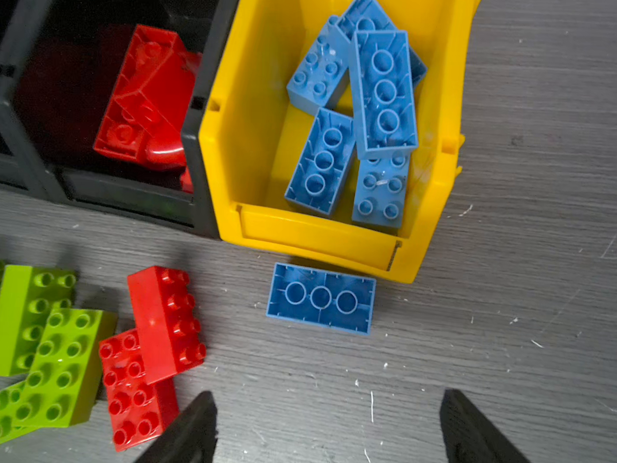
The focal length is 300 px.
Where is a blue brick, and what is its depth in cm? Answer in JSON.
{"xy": [312, 296], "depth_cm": 18.5}
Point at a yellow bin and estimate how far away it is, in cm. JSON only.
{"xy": [253, 131], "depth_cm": 17.9}
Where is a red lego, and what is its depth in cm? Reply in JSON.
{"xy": [141, 403], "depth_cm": 18.5}
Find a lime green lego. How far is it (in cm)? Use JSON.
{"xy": [35, 289], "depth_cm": 19.7}
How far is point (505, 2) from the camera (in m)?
0.236
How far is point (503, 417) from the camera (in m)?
0.182
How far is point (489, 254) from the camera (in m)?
0.201
